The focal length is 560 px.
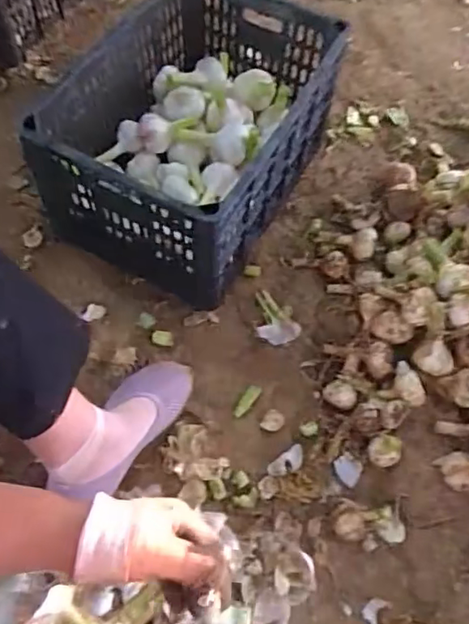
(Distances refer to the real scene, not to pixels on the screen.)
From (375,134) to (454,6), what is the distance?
532 mm

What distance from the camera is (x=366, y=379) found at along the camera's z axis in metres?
0.805

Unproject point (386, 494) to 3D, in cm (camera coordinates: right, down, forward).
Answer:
(20.3, 24.3, 75.0)

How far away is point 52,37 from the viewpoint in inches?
45.71

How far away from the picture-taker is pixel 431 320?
780mm

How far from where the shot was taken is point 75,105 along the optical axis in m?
0.813

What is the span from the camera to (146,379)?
2.467 ft

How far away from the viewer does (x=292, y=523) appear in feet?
2.348

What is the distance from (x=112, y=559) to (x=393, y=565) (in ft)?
1.497

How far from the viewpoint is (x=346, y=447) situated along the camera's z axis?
76.7cm

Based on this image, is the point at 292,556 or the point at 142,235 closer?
the point at 292,556

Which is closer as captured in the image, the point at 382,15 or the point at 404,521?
the point at 404,521

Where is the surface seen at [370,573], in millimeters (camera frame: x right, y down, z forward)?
(171, 328, 707)

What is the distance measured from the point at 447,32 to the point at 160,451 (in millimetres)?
1183

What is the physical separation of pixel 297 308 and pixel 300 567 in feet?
1.222

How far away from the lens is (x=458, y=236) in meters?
0.855

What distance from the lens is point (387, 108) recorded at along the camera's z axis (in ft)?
3.717

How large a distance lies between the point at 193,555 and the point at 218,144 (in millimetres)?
661

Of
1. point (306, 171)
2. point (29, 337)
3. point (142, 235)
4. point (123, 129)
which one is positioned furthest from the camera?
point (306, 171)

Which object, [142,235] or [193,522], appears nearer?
[193,522]

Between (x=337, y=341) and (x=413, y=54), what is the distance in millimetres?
730

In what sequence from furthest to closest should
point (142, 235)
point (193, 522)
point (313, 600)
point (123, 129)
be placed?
point (123, 129)
point (142, 235)
point (313, 600)
point (193, 522)

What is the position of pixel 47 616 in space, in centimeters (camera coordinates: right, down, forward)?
(-18.5, 30.2, 56.6)
